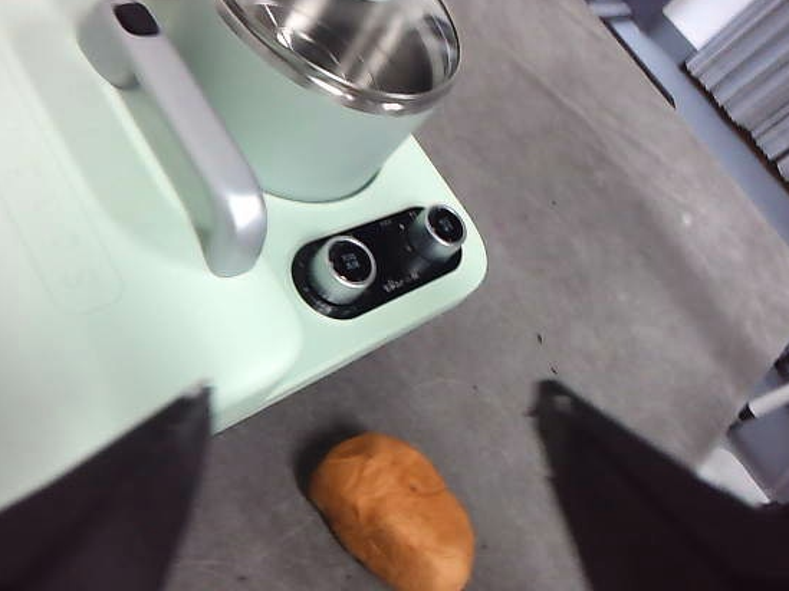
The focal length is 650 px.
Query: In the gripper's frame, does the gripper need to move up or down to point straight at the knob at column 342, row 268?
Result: Move the gripper down.
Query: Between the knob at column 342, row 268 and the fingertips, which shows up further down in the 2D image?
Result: In the 2D image, the fingertips appear further down.
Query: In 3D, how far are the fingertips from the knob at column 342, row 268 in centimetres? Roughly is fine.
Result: The gap is 22 centimeters.
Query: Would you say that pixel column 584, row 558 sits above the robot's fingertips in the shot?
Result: No.
